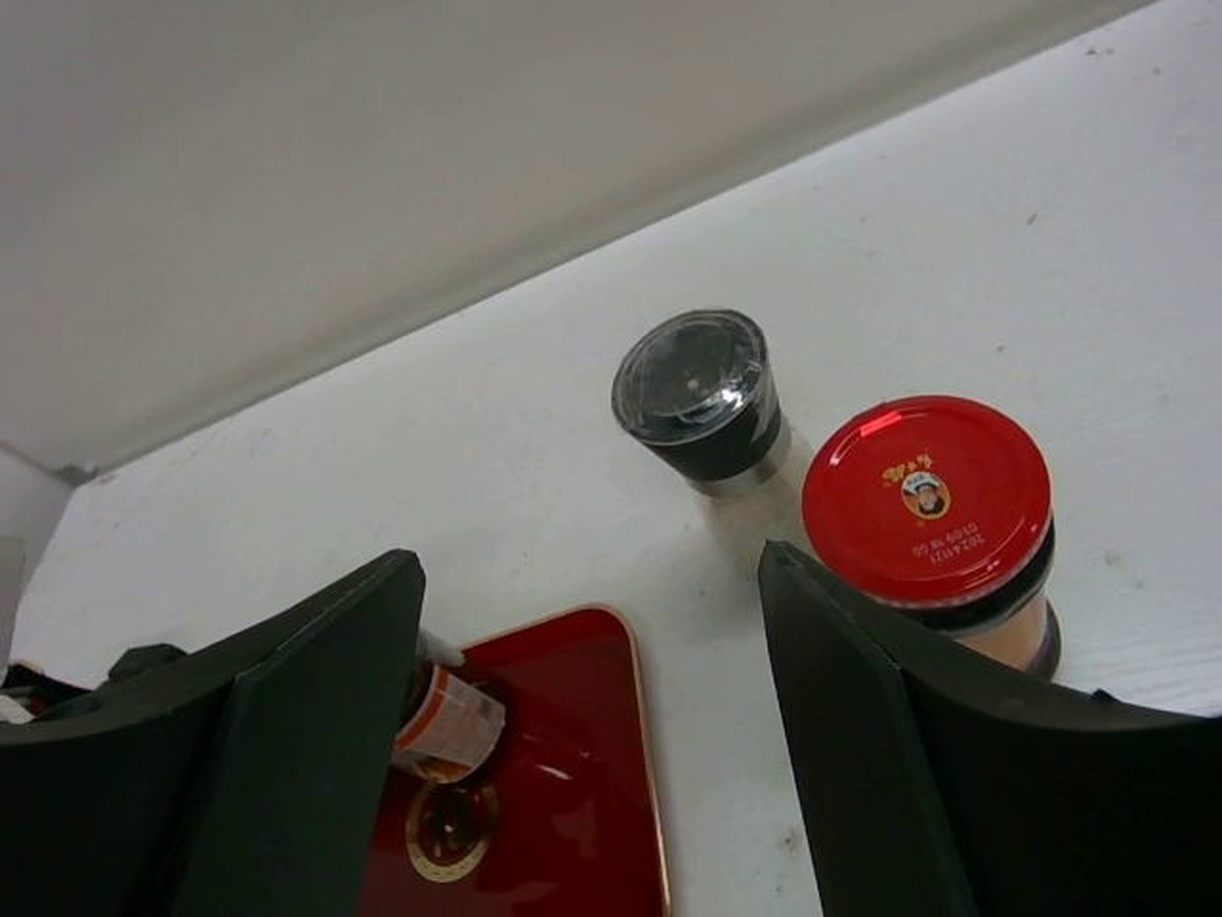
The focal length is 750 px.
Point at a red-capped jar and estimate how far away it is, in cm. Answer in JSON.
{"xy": [927, 495], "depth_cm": 20.5}
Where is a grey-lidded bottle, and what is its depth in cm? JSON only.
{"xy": [694, 390], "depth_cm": 27.1}
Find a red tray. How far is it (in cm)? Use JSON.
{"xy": [554, 835], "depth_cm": 34.3}
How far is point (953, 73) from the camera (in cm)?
50.1
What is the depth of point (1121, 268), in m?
0.364
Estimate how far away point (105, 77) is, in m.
0.482
